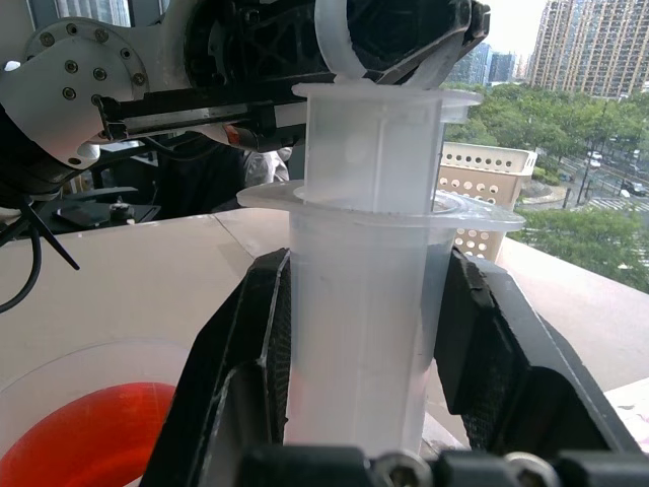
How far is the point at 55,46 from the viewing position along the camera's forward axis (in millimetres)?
172

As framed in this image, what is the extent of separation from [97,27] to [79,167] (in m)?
0.068

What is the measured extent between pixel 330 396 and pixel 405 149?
0.180ft

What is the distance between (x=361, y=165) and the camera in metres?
0.076

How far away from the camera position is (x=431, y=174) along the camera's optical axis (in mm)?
77

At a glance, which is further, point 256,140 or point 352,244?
point 256,140

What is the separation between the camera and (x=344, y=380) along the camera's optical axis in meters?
0.086

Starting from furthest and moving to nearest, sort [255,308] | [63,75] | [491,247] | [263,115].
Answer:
1. [491,247]
2. [63,75]
3. [263,115]
4. [255,308]

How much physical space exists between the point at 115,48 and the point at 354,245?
0.534 ft

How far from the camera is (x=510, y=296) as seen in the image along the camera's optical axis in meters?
0.072

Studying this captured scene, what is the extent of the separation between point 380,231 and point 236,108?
2.40 inches

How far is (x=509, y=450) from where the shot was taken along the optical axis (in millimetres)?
65

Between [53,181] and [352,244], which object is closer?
[352,244]

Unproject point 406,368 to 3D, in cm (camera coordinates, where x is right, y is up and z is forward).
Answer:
(1.8, -2.7, 8.6)

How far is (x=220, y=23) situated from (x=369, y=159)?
3.72 inches

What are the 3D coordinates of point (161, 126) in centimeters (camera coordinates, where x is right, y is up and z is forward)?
(-4.4, 3.3, 11.2)

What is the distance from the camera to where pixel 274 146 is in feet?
0.400

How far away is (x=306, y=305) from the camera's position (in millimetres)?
86

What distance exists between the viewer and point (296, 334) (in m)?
0.090

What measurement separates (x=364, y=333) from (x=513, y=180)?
1.327 feet

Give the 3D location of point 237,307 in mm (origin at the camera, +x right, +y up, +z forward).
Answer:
(-15, -12, 72)

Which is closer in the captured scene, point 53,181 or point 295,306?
point 295,306

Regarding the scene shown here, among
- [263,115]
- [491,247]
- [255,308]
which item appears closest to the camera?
[255,308]
